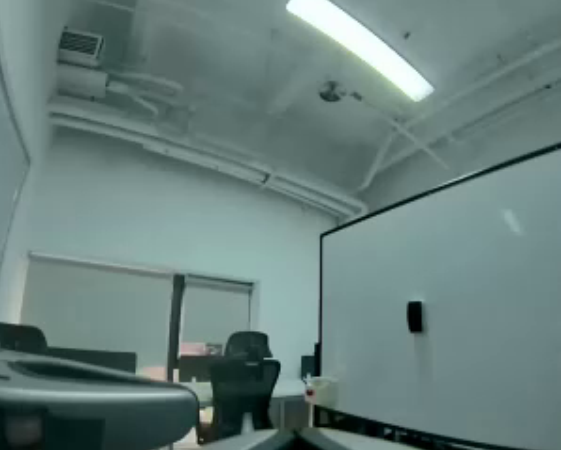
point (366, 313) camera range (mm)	1085
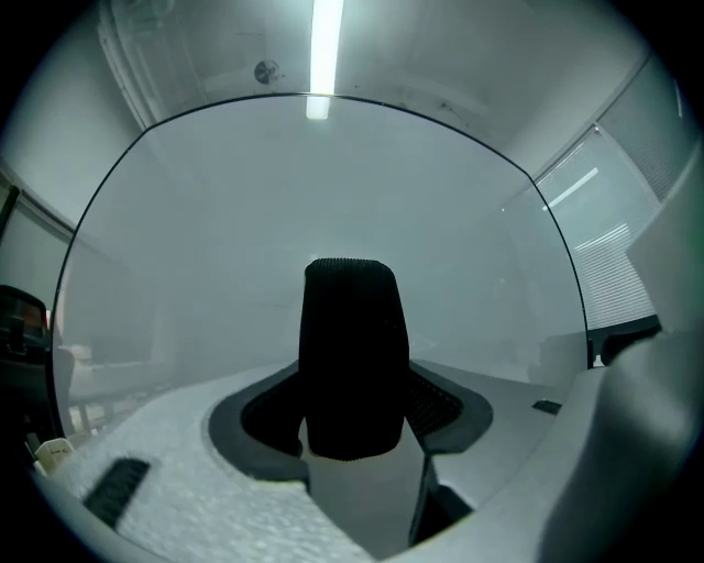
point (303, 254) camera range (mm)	113
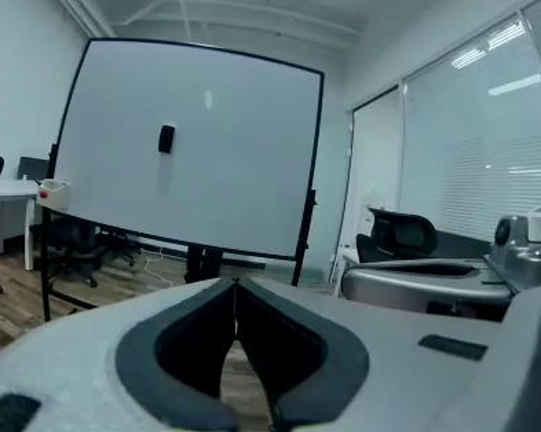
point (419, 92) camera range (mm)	1506
